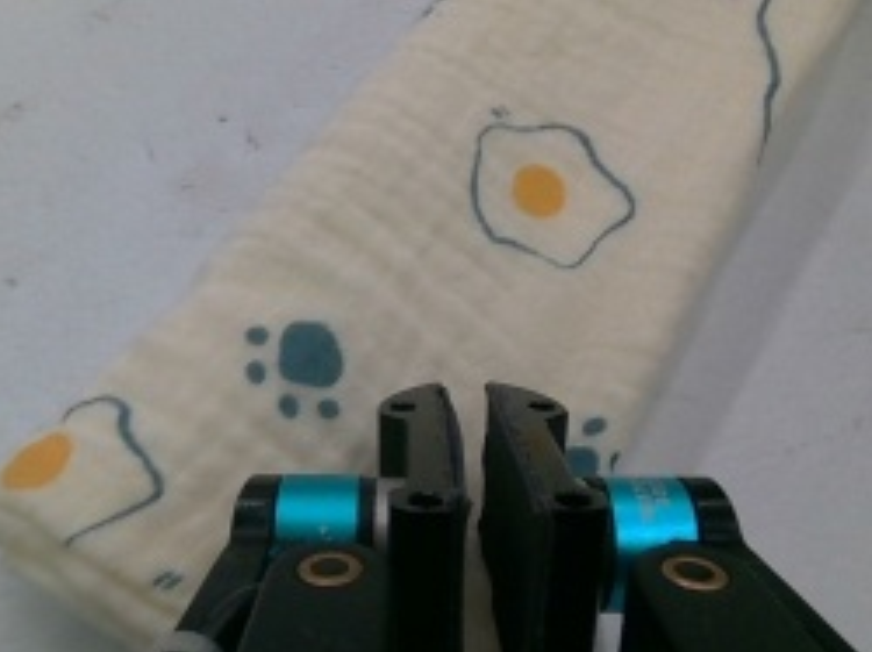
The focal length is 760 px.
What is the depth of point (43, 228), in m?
0.147
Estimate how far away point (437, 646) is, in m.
0.079
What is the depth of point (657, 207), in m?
0.133
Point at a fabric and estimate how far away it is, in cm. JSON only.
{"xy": [479, 245], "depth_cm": 12.2}
